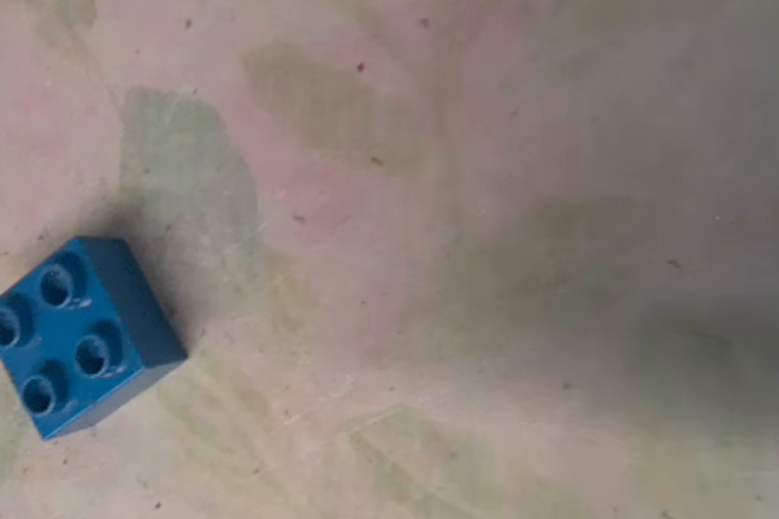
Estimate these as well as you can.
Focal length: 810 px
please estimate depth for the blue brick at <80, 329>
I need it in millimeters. 180 millimeters.
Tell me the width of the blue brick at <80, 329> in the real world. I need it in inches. 1.4 inches.
